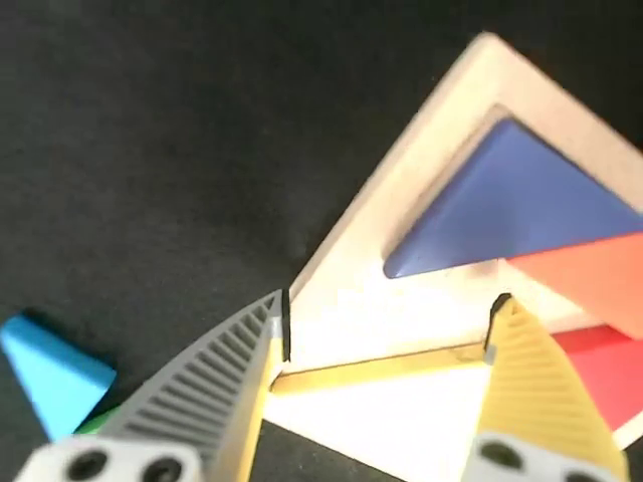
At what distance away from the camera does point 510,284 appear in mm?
130

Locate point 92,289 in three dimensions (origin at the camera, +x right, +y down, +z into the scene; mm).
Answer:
(-59, 15, 124)

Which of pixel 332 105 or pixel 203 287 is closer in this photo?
pixel 332 105

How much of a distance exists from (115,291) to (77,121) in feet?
0.150

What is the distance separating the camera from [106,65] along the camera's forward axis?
99 mm

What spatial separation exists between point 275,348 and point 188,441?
0.037m

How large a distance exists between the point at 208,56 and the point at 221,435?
0.076 metres

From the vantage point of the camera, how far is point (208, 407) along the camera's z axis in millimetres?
87

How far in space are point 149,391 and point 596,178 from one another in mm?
112

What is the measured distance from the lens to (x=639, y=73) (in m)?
0.100

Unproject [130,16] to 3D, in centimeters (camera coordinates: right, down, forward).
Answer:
(-3.7, -4.5, 9.5)

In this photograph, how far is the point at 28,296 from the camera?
0.412 feet

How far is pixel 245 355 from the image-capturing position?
0.337 feet

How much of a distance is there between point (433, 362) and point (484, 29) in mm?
92

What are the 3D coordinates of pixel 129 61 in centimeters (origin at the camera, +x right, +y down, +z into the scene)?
(-3.9, -3.7, 9.9)

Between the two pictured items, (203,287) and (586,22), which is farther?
(203,287)

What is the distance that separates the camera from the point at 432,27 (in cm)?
9.6

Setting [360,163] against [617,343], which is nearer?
[360,163]

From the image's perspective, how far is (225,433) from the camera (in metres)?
0.081

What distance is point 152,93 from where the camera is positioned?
10.2 centimetres

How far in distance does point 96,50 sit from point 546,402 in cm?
11.6
